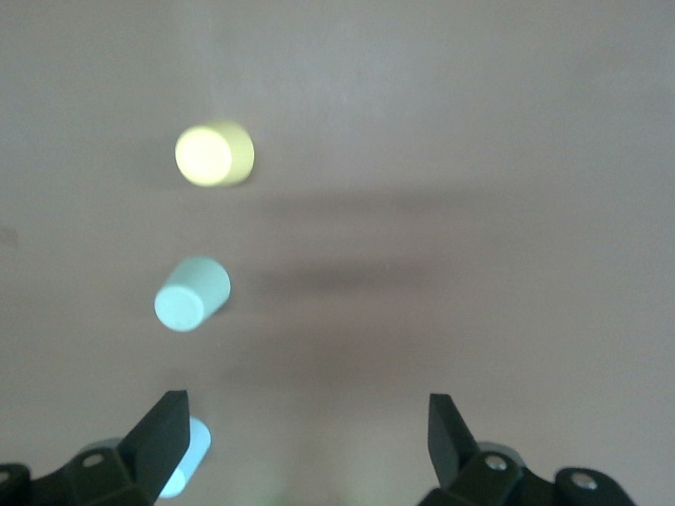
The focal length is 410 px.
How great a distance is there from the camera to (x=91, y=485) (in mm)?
97

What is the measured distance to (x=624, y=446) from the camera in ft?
2.001

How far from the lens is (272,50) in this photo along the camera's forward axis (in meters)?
0.455

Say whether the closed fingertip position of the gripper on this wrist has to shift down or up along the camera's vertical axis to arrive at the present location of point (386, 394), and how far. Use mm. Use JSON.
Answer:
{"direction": "down", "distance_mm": 141}

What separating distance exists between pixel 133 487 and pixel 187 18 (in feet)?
1.592

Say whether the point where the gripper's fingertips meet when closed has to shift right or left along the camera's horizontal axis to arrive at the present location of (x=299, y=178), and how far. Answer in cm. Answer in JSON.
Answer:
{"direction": "left", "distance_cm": 3.9}

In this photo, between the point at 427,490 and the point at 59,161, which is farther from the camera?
the point at 427,490

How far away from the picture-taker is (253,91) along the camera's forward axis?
0.467 meters

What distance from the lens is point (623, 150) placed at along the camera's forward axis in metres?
0.485

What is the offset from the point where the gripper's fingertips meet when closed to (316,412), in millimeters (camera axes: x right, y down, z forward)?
(-23, 170, 428)

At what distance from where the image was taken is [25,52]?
17.88 inches

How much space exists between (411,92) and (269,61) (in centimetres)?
16.5

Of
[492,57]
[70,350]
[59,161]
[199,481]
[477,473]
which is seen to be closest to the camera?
[477,473]

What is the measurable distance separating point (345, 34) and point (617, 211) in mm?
395

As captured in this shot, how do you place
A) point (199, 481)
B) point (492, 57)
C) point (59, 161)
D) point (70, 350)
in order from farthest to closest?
point (199, 481), point (70, 350), point (59, 161), point (492, 57)

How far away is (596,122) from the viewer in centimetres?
47.6

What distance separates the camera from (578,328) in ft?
1.813

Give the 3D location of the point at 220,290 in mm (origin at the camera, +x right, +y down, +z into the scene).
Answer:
(-148, 45, 508)

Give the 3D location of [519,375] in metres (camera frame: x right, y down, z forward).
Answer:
(0.254, 0.172, 0.574)

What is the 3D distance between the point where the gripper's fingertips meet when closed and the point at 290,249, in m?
0.369

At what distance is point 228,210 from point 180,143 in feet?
0.385

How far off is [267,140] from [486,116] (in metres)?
0.259

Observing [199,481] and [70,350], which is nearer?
[70,350]

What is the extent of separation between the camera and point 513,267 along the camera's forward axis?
0.528 m

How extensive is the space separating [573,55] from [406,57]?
18.8 centimetres

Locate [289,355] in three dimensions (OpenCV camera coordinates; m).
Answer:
(-0.070, 0.140, 0.566)
